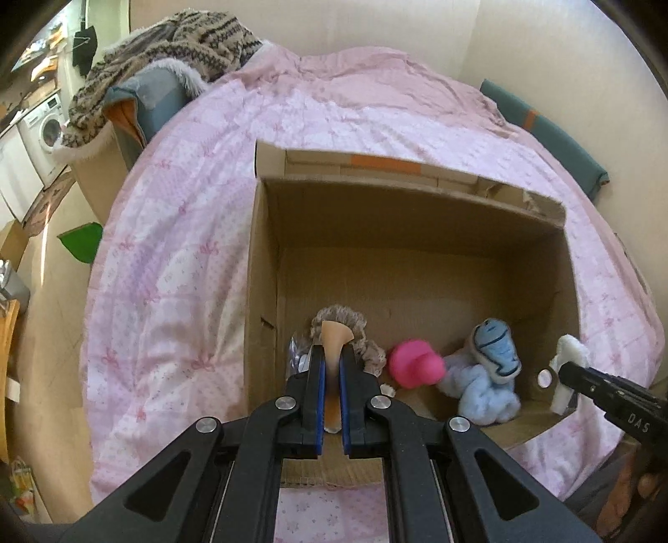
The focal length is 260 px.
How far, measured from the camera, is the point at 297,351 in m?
0.221

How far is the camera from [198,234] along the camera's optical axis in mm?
279

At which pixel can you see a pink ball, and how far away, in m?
(416, 364), 0.202 m

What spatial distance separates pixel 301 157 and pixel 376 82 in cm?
100.7

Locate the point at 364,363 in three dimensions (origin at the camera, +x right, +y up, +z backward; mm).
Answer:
(29, -69, -218)

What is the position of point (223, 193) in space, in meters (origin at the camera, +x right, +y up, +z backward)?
(-0.153, 0.128, -0.325)

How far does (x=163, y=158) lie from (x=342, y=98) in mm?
696

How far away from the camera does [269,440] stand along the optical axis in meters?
0.062

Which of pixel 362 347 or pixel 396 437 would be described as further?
pixel 362 347

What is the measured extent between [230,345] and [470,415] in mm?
230

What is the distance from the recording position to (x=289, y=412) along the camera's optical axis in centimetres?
7.7

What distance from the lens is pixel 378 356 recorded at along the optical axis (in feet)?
0.710

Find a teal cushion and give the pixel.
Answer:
(547, 138)

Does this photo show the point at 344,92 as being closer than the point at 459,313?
No

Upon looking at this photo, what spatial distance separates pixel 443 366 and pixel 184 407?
0.746ft

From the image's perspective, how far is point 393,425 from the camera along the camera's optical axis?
0.068m

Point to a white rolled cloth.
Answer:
(572,349)

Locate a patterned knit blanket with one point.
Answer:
[167,54]

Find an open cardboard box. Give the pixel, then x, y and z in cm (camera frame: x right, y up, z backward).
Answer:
(409,196), at (5.4, 6.0, -16.4)

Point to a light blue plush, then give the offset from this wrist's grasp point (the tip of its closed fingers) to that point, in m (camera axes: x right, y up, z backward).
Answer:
(489, 368), offset (0.138, -0.038, -0.055)

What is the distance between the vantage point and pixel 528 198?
0.228 metres

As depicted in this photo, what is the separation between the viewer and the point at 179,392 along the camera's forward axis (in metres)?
0.192
